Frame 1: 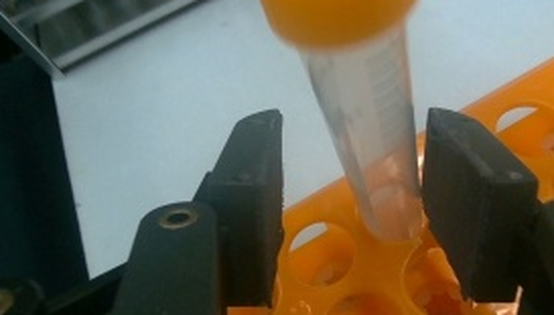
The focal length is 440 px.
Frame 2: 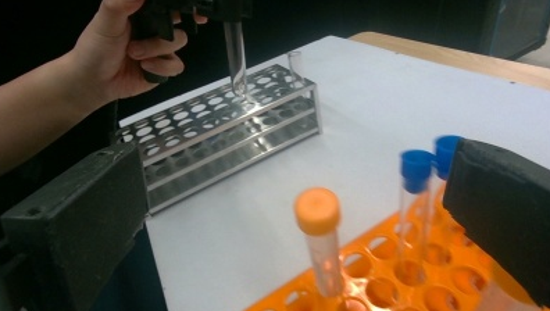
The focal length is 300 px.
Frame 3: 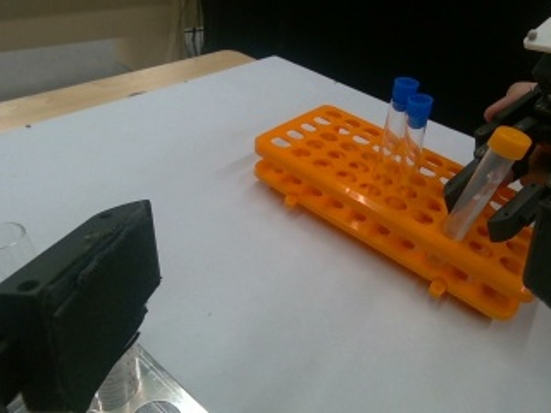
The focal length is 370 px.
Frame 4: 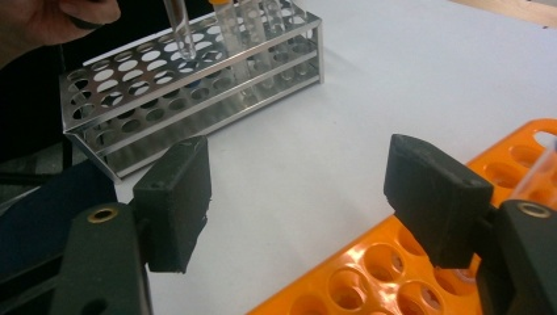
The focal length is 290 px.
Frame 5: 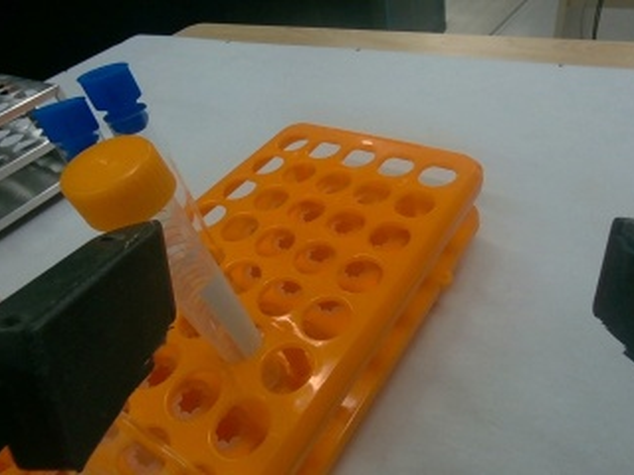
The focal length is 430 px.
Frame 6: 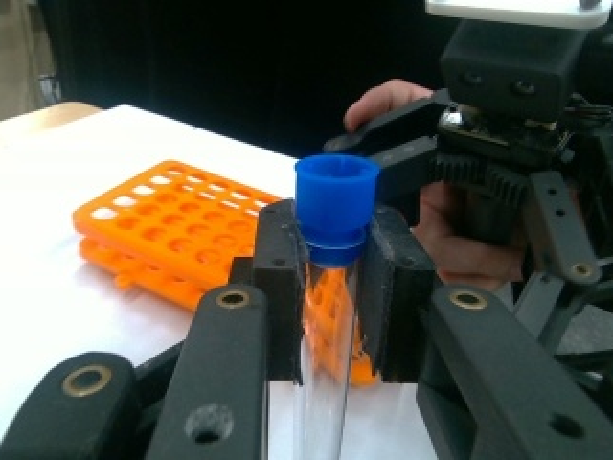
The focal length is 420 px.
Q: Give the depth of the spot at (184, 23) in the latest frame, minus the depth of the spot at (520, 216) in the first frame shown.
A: 44.2 in
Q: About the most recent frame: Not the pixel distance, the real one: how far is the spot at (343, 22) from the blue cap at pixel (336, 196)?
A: About 41.3 in
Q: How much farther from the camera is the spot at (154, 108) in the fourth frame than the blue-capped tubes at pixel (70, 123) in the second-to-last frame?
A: 5.1 in
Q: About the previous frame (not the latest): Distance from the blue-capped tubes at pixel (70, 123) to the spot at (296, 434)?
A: About 4.7 in
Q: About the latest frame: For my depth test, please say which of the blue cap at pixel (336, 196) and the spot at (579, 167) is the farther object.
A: The spot at (579, 167)
